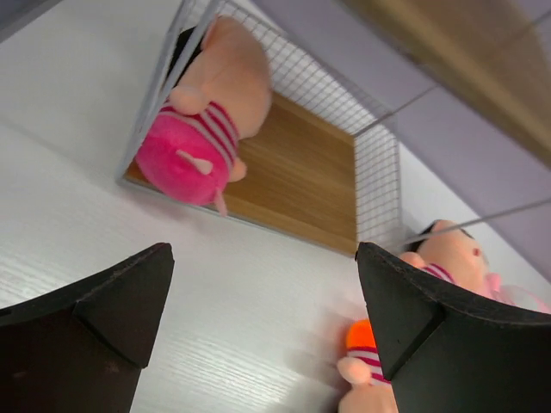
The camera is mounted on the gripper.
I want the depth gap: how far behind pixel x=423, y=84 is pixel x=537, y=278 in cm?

23.6 centimetres

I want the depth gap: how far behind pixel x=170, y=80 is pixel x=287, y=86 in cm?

27.7 centimetres

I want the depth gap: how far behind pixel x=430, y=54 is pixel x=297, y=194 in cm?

24.5 centimetres

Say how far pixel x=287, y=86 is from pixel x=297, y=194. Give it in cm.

16.4 centimetres

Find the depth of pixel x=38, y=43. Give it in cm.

29.7 centimetres

